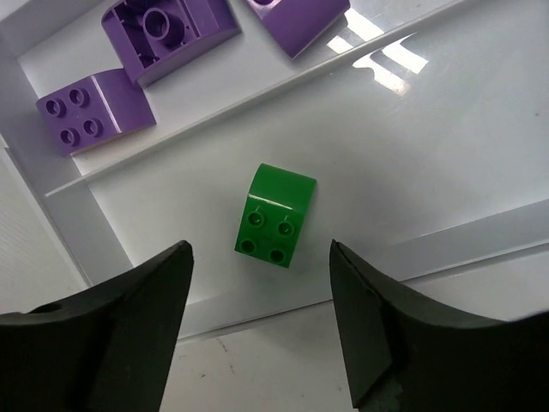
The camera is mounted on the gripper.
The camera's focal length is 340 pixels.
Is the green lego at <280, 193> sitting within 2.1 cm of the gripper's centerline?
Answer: yes
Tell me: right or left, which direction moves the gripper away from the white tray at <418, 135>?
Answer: left
